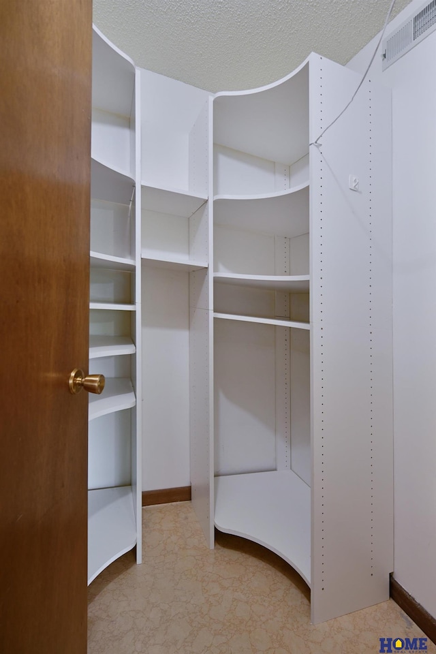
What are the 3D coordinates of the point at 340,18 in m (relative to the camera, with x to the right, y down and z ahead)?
(0.55, -1.38, 1.41)

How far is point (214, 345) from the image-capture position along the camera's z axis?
198 centimetres

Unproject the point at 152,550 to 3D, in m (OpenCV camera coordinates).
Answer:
(-0.32, 1.10, 1.56)

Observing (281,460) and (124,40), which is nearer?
(124,40)

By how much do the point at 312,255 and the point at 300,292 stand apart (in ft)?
2.59

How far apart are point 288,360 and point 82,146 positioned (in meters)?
1.67

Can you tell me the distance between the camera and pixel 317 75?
1187mm

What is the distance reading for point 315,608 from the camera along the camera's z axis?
119 centimetres

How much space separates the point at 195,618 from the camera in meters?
1.22

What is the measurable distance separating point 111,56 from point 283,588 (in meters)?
2.37

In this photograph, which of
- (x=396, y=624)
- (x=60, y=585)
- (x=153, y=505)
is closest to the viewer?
(x=60, y=585)

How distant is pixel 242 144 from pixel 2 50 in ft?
5.51

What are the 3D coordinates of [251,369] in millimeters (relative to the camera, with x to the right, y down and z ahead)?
(219, 276, 2049)

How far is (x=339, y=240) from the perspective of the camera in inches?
48.9

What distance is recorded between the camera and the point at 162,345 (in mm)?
1917

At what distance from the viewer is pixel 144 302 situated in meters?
1.87

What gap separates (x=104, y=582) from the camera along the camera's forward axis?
1.38m

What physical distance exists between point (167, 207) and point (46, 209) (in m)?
1.26

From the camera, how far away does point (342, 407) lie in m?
1.25

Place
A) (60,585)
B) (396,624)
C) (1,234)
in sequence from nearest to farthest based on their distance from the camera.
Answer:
1. (1,234)
2. (60,585)
3. (396,624)

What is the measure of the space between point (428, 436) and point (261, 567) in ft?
3.17

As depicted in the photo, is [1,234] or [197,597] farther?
[197,597]

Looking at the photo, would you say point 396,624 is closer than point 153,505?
Yes
